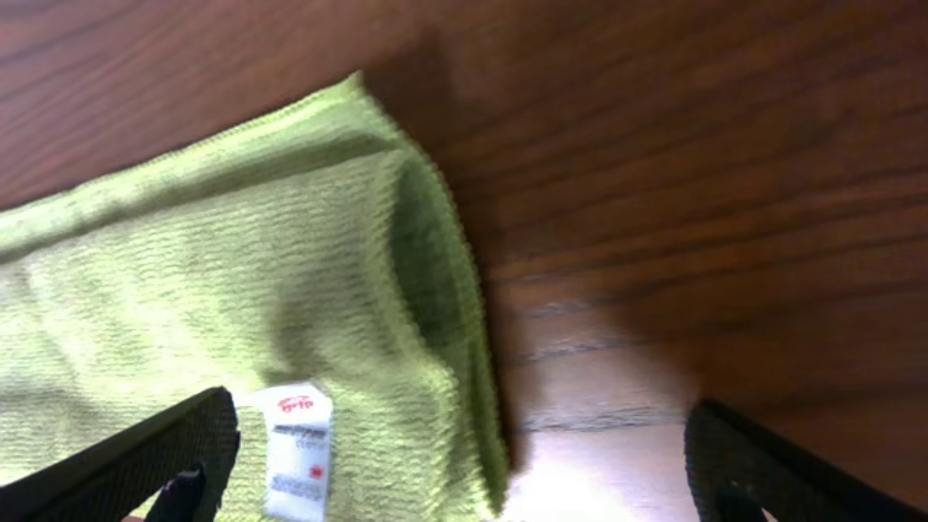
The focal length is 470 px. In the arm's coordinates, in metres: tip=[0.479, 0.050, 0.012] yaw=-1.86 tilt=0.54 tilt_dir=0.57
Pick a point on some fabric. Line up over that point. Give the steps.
Fabric: at (253, 266)
Going straight down, the gripper lands at: (478, 412)
Offset right in the picture ~ -0.049 m
Offset up in the picture ~ 0.032 m
Picture right, in the arm's axes = (cos(yaw), sin(yaw)) = (cos(-1.86), sin(-1.86)) = (-0.285, -0.958)
Picture up, in the arm's axes = (-sin(yaw), cos(yaw)) = (0.958, -0.285)
Move = offset right * picture right + offset up * picture up = -0.049 * (-0.285, -0.958) + 0.032 * (0.958, -0.285) = (0.045, 0.038) m
Target = tip + move = (0.479, 0.050) + (0.045, 0.038) = (0.524, 0.088) m
Length of the move = sqrt(0.045**2 + 0.038**2) = 0.059 m
Already lined up (within 0.02 m)? 0.059 >= 0.02, so no
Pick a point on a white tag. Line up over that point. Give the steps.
White tag: at (295, 405)
Going straight down, the gripper lands at: (478, 412)
Offset right in the picture ~ -0.046 m
Offset up in the picture ~ -0.003 m
Picture right, in the arm's axes = (cos(yaw), sin(yaw)) = (cos(-1.86), sin(-1.86)) = (-0.285, -0.958)
Picture up, in the arm's axes = (-sin(yaw), cos(yaw)) = (0.958, -0.285)
Move = offset right * picture right + offset up * picture up = -0.046 * (-0.285, -0.958) + (-0.003) * (0.958, -0.285) = (0.010, 0.045) m
Target = tip + move = (0.479, 0.050) + (0.010, 0.045) = (0.489, 0.095) m
Length of the move = sqrt(0.010**2 + 0.045**2) = 0.046 m
Already lined up (within 0.02 m)? 0.046 >= 0.02, so no
